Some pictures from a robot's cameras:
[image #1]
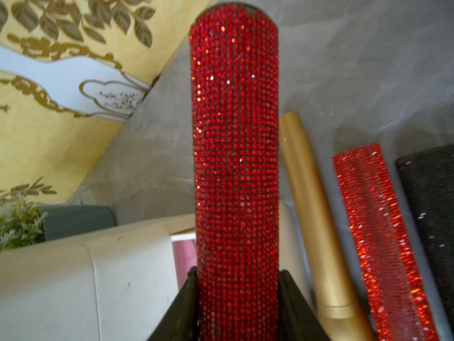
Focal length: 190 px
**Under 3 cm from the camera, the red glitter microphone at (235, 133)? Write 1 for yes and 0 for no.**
0

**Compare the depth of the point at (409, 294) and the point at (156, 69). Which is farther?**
The point at (156, 69)

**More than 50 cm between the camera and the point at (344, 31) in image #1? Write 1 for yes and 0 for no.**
0

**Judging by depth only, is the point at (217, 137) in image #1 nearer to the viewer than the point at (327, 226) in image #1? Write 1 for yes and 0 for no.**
1

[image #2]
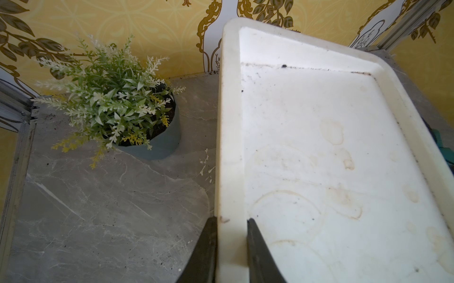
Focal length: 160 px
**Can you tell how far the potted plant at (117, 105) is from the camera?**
18.9 cm

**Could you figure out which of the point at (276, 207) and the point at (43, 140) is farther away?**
The point at (43, 140)

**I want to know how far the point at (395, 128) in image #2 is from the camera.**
16.8 cm

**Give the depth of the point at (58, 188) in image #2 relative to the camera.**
30.7 cm

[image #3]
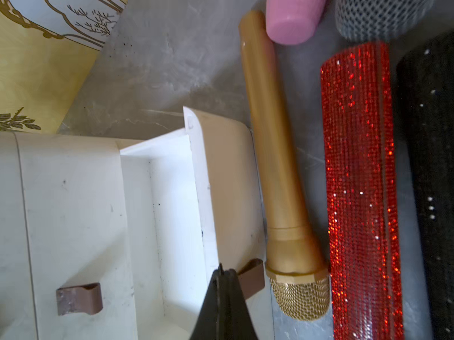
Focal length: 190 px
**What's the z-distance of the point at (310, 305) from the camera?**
14.3 cm

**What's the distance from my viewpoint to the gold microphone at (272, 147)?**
15.9 cm

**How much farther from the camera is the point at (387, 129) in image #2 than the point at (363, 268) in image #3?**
4.1 cm

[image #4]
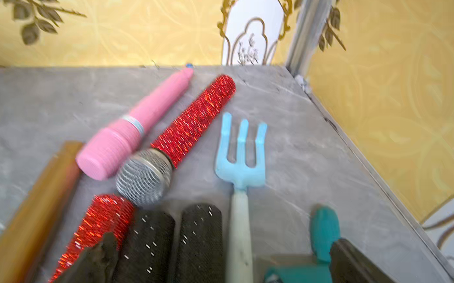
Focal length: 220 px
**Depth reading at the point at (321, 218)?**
24.1 cm

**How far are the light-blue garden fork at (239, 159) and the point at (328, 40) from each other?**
30.4 cm

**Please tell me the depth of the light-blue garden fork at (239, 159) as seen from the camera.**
28.3 cm

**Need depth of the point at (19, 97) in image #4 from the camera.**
30.9 cm

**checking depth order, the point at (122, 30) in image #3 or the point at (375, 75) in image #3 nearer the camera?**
The point at (375, 75) in image #3

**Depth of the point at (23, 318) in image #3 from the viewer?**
13.5 cm

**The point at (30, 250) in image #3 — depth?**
14.1 cm

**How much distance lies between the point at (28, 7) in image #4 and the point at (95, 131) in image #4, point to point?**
25.5 cm

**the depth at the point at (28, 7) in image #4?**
33.5 cm

